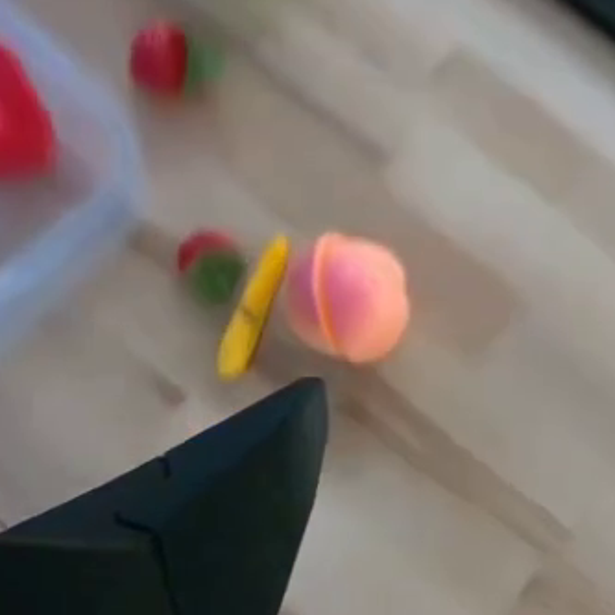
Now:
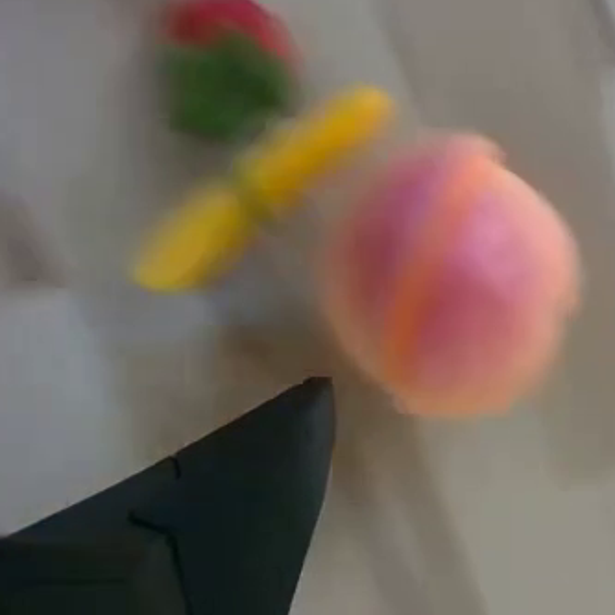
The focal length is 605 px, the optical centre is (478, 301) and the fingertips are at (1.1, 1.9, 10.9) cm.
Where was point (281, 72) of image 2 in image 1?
[235, 254]
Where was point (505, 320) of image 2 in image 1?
[370, 299]
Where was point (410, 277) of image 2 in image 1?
[323, 302]
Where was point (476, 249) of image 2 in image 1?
[344, 277]
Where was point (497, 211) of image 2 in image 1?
[347, 259]
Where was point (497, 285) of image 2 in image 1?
[360, 288]
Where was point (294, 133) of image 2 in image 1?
[254, 276]
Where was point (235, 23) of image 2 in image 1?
[207, 245]
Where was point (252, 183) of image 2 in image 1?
[247, 307]
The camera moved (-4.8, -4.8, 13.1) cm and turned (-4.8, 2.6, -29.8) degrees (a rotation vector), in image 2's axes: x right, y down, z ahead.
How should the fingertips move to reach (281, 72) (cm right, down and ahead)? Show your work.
Same point in image 1: (235, 254)
Lens distortion: small, but the shift is too small to rely on once the turn is undone
Depth by eye ≈ 12.6 cm
Right of the camera = (x - centre x) * depth / focal length = (281 - 478) * 12.6 / 605 = -4.1 cm
Down from the camera = (y - centre y) * depth / focal length = (72 - 301) * 12.6 / 605 = -4.8 cm
From the fingertips = (right, down, depth) - fingertips = (-4.1, -4.8, 12.6) - (1.1, 1.9, 10.9) = (-5.2, -6.7, 1.7) cm
Between the fingers? no
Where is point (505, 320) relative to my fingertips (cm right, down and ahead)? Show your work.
Same point in image 1: (370, 299)
Lens distortion: small
Corrected for the turn = (370, 299) rotated by (4.8, -2.6, 29.8) degrees = (370, 189)
Shift in x = 370 - 505 = -135 px
Pixels from centre = 370 - 478 = -108 px
Depth = (focal length * move right - pixels from centre * move ahead) / shift = (605 * (-4.8) - (-108) * 13.1) / (-135) = (-2904 - (-1414.8)) / (-135) = -1489.2 / (-135) = 11.0 cm
Right of the camera = (x - centre x) * depth / focal length = (505 - 478) * 11.0 / 605 = 0.5 cm
Down from the camera = (y - centre y) * depth / focal length = (320 - 301) * 11.0 / 605 = 0.3 cm
From the fingertips = (right, down, depth) - fingertips = (0.5, 0.3, 11.0) - (1.1, 1.9, 10.9) = (-0.6, -1.6, 0.1) cm
Between the fingers? maybe
